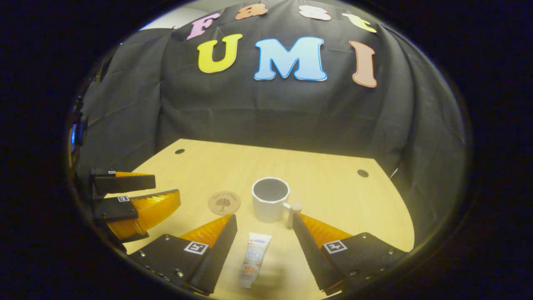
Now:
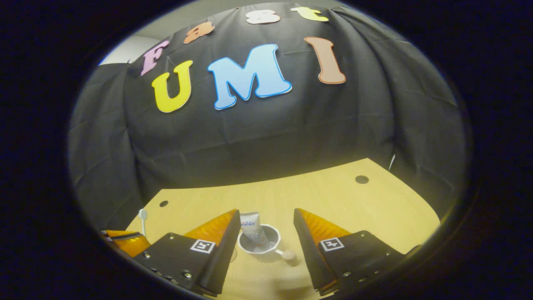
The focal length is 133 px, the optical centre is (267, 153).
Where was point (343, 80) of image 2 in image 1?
[374, 85]
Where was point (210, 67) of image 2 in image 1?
[257, 44]
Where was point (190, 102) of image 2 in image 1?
[231, 68]
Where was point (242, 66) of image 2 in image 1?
[288, 49]
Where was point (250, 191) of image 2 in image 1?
[264, 155]
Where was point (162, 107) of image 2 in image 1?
[203, 68]
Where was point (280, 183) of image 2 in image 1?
[291, 155]
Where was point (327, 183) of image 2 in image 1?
[331, 166]
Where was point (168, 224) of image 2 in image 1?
[178, 171]
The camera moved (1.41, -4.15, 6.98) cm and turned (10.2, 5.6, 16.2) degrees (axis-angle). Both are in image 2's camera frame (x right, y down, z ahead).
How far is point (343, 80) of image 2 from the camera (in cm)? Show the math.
In image 1: (374, 85)
Lens distortion: too large to triangulate
Estimated depth: about 44.2 cm
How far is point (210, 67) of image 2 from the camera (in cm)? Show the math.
In image 1: (257, 44)
Lens distortion: too large to triangulate
Estimated depth: about 44.9 cm
